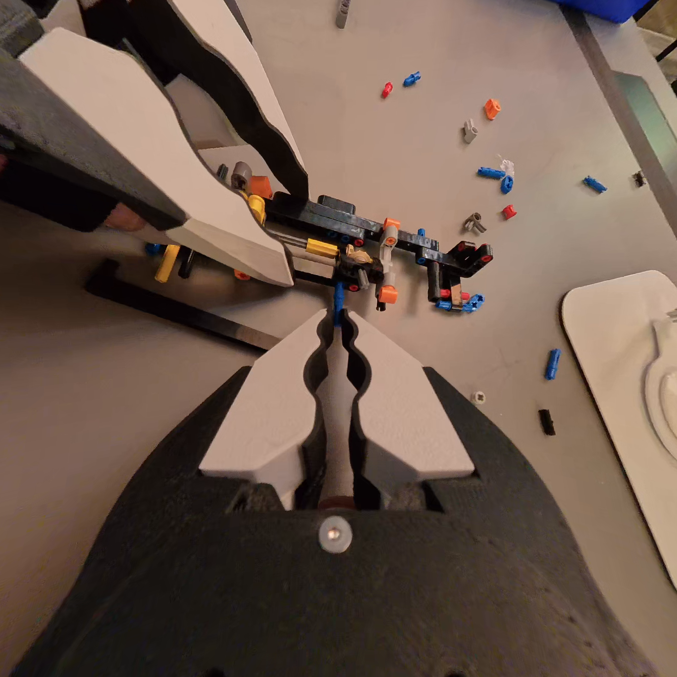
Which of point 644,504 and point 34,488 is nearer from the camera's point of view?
point 34,488

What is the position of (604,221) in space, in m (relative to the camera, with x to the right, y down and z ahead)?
(0.249, -0.109, 0.265)

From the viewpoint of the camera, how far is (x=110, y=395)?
0.388 ft

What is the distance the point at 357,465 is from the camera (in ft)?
0.25

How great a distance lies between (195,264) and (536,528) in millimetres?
158

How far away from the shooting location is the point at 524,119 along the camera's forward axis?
264 mm

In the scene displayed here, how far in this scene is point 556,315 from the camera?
0.21m

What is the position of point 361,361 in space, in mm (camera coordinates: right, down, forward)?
(8, 8, 99)

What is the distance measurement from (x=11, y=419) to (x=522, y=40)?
503 mm

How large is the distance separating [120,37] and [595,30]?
0.56 m

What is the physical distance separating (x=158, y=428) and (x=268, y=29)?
0.26 metres

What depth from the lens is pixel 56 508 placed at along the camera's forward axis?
105mm

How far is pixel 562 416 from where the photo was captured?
0.19m

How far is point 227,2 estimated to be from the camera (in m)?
0.10

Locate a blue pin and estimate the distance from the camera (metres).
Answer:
(339, 300), 0.150 metres

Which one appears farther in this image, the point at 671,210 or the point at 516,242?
the point at 671,210

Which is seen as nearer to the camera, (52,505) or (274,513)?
(274,513)

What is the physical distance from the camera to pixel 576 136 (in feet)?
0.94
